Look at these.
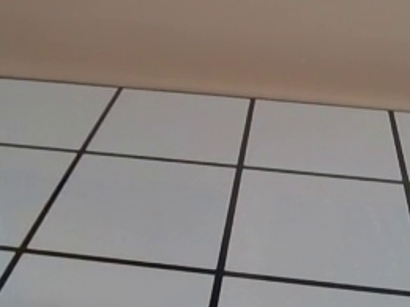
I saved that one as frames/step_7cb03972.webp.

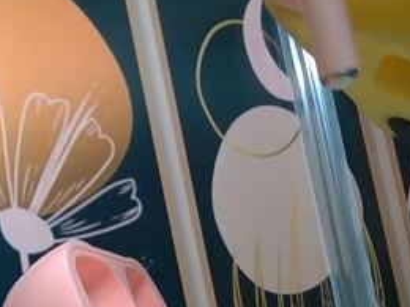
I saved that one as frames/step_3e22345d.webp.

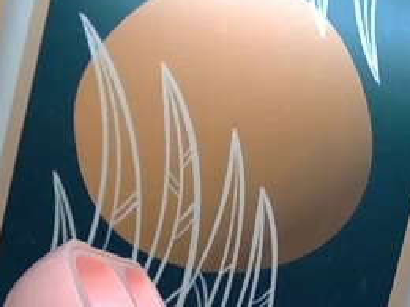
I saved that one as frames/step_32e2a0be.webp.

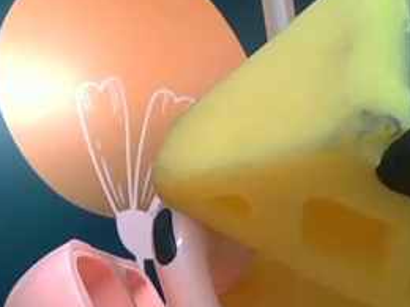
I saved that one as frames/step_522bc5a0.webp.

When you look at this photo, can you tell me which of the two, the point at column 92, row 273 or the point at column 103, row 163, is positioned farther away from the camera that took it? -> The point at column 103, row 163 is deeper.
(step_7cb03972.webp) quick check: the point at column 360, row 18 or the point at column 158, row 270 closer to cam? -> The point at column 158, row 270 is closer to the camera.
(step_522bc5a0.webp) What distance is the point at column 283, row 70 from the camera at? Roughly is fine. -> That's 0.07 metres.
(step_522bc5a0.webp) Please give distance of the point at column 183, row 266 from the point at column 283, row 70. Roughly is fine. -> The distance is about 0.03 metres.
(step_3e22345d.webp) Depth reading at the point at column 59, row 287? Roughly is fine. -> Estimated at 0.08 metres.
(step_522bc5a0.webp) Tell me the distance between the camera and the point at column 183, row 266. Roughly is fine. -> Its depth is about 0.08 metres.
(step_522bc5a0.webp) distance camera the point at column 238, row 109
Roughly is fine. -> The camera is 0.07 metres from the point at column 238, row 109.
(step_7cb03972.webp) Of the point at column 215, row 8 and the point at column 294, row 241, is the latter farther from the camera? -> no
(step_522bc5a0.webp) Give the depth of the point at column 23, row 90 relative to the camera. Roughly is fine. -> 0.53 metres from the camera.
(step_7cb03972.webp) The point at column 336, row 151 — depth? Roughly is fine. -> About 0.40 metres.
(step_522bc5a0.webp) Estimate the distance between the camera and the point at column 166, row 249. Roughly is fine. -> It's roughly 0.08 metres from the lens.
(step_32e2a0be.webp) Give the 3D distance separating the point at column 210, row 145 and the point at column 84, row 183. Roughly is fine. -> Roughly 0.10 metres in a straight line.
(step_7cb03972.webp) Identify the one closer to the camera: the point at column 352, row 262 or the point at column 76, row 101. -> It looks like the point at column 352, row 262 is nearer.
